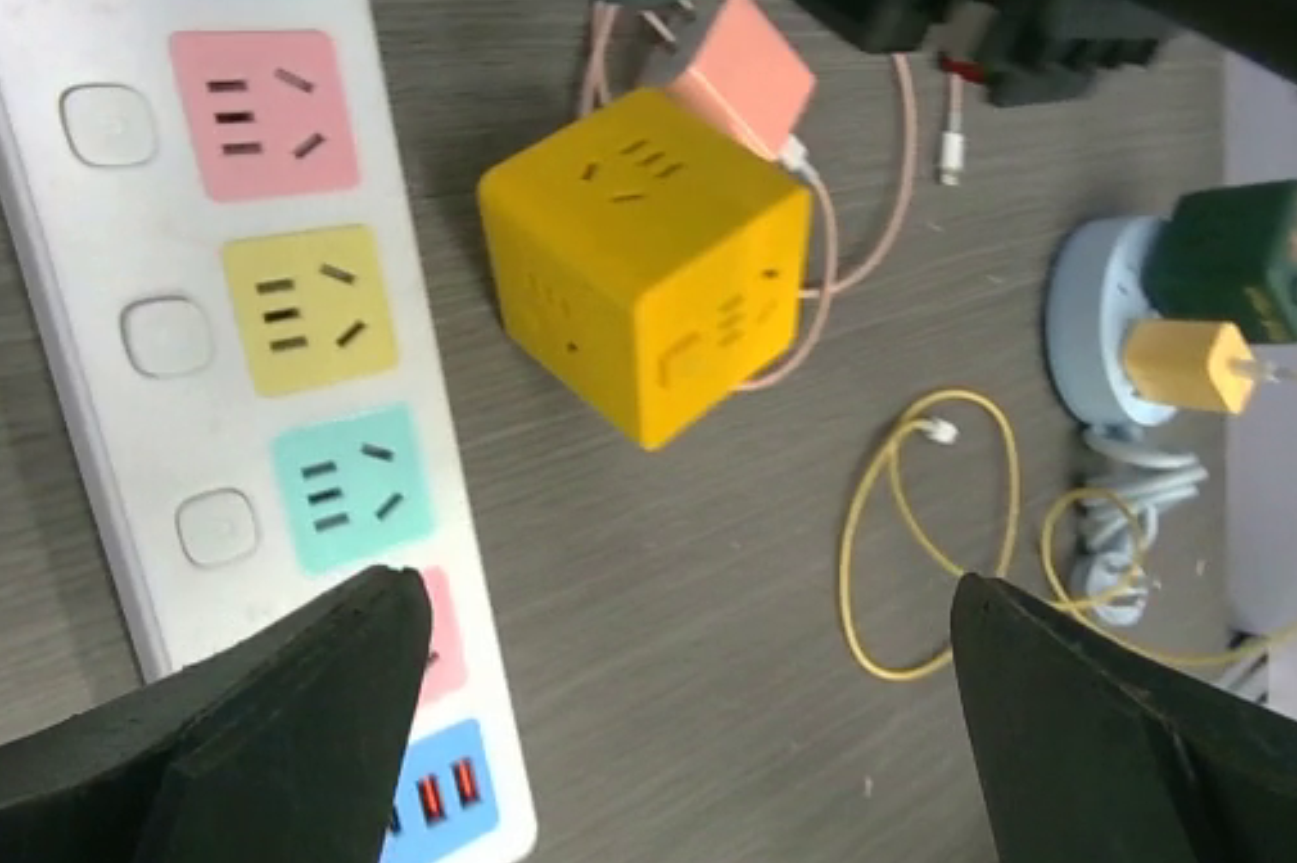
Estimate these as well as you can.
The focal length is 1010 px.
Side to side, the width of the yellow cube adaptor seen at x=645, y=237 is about 85mm.
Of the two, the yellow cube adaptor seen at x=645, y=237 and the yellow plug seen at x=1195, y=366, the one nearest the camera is the yellow cube adaptor.
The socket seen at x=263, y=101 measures 33mm across.
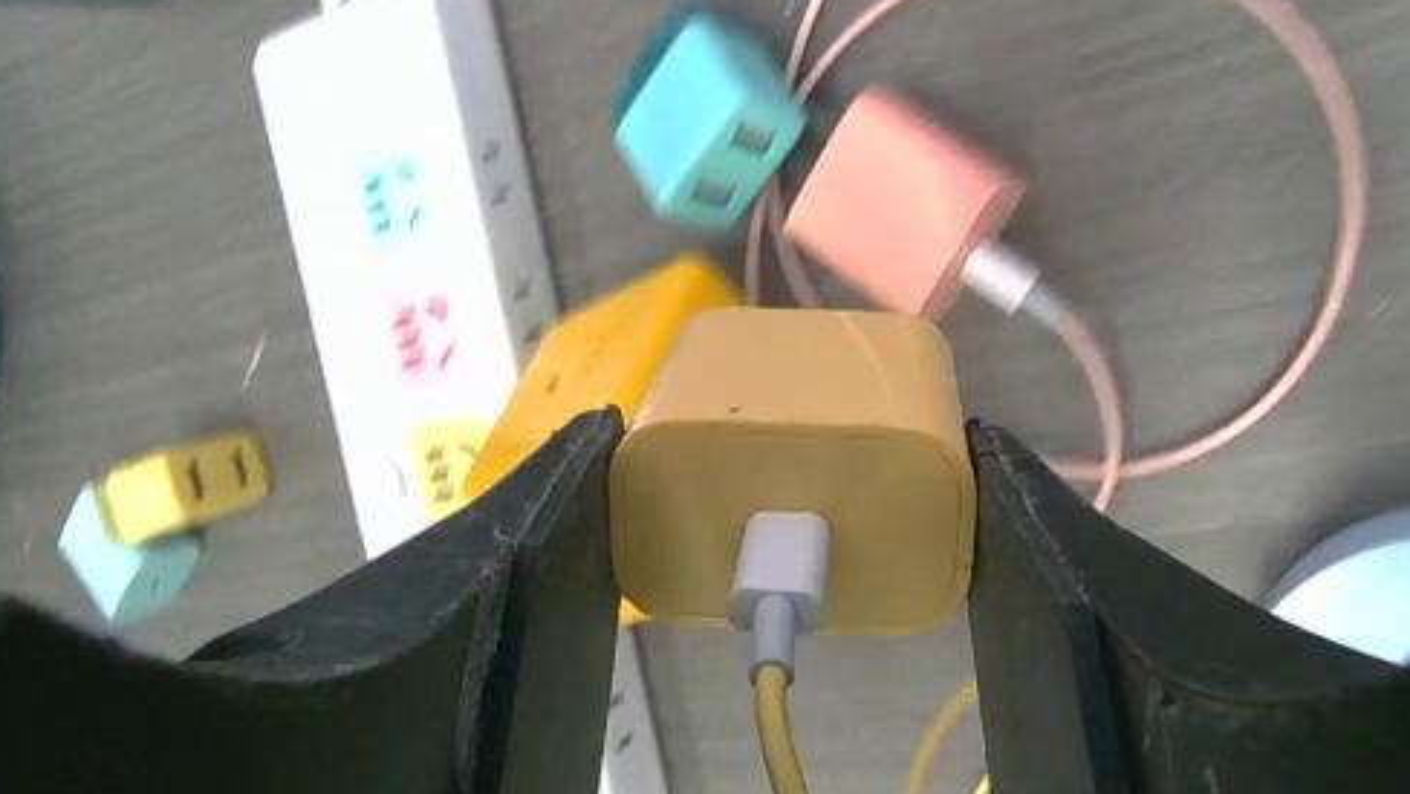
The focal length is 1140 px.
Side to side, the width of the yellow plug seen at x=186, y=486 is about 28mm.
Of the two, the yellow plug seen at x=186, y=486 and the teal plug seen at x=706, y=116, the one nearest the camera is the teal plug.
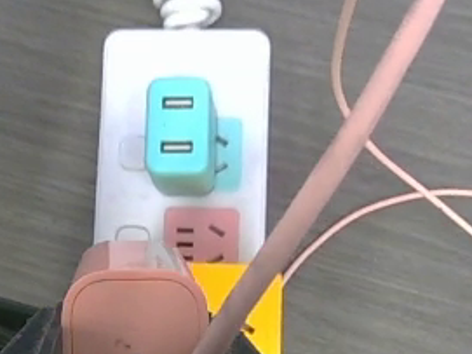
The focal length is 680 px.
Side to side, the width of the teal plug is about 27mm.
